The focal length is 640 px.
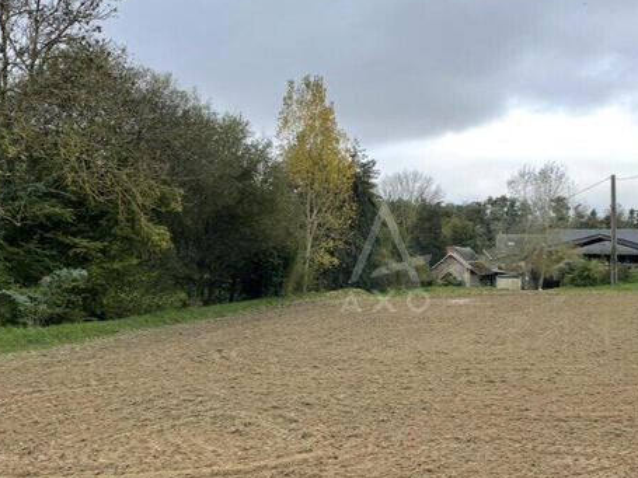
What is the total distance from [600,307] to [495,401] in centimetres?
1482

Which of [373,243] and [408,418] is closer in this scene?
[408,418]

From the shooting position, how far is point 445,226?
66.0m

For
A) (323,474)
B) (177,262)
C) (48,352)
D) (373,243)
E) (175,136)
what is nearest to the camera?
(323,474)

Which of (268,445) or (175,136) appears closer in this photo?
(268,445)

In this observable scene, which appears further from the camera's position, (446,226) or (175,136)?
(446,226)

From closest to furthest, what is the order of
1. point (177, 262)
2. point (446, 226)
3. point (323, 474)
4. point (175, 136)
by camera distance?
point (323, 474), point (175, 136), point (177, 262), point (446, 226)

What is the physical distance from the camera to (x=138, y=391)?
8.45m

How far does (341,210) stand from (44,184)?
1601 centimetres

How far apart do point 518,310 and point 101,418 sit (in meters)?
16.0

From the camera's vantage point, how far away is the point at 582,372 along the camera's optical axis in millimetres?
9164

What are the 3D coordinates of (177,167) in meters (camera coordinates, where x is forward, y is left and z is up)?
(18.87, 3.99, 2.02)

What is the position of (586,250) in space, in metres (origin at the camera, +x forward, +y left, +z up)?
(49.92, -21.76, -0.91)

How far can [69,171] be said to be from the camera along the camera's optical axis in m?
14.8

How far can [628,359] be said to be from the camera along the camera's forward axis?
33.4 ft

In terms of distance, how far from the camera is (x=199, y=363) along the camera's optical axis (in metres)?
10.7

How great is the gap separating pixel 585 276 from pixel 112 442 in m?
35.2

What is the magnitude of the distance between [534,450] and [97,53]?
45.5 ft

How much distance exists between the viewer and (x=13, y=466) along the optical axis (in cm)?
557

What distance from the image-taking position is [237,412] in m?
7.22

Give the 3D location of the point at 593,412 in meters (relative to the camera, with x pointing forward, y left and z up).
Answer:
(6.72, -3.04, -1.92)

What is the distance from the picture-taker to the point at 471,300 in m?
26.0

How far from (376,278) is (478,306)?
1333 centimetres
